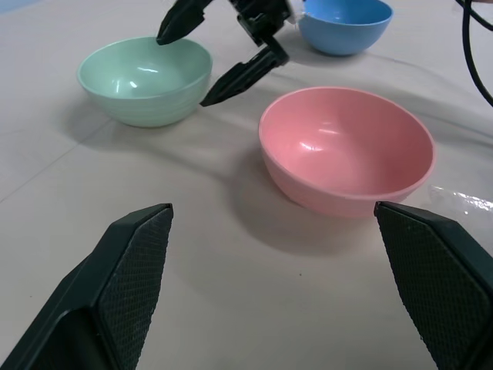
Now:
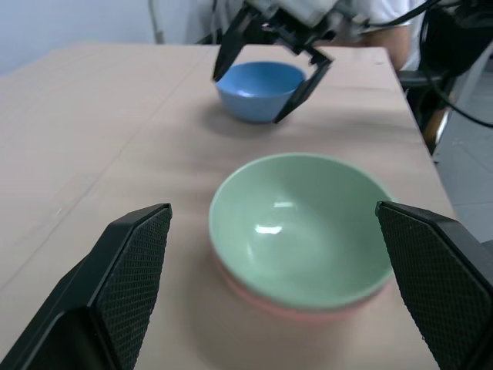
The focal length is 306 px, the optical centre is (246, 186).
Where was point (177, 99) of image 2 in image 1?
hidden
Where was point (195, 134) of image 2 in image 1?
hidden
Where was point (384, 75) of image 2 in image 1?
out of view
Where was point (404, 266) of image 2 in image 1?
on the gripper
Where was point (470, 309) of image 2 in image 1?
on the gripper
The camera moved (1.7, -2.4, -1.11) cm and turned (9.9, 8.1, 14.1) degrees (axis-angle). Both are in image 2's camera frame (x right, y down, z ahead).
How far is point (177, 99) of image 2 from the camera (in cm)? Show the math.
In image 1: hidden, so can't triangulate
Depth by eye ≈ 51.1 cm
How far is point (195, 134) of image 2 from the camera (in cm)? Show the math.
In image 1: hidden, so can't triangulate
Depth by eye ≈ 42.3 cm
